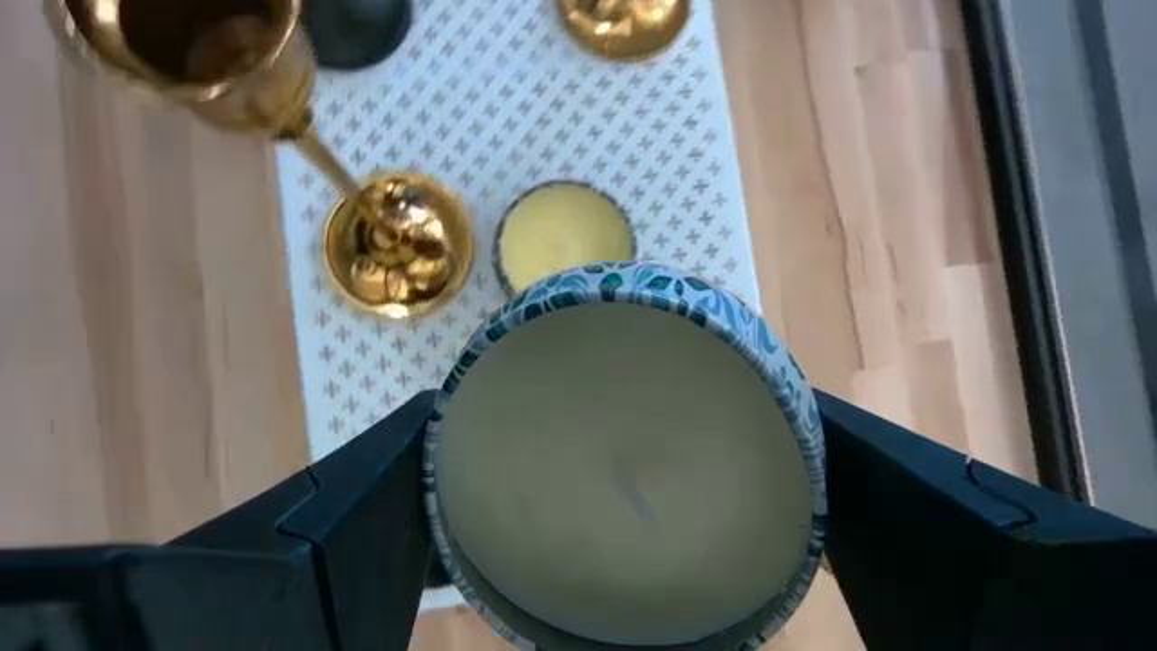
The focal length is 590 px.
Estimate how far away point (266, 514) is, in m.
0.063
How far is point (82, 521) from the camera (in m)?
0.372
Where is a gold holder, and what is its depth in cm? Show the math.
Pixel: (624, 28)
Endpoints: (568, 30), (680, 30)
Size in pixels = 680 - 568 = 112 px
Real size ≈ 5.5 cm
Depth = focal length × real size / size in pixels = 590 × 5.5 / 112 = 29.0 cm
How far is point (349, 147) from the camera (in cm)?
27.2
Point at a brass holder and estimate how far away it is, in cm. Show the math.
Pixel: (400, 279)
Endpoints: (340, 289), (459, 203)
Size in pixels = √((459 - 340)² + (289 - 203)²) = 147 px
Real size ≈ 6.5 cm
Depth = focal length × real size / size in pixels = 590 × 6.5 / 147 = 26.1 cm
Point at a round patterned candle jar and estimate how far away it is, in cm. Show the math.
Pixel: (624, 478)
Endpoints: (425, 455), (821, 455)
Size in pixels = 821 - 425 = 396 px
Real size ≈ 5.7 cm
Depth = focal length × real size / size in pixels = 590 × 5.7 / 396 = 8.5 cm
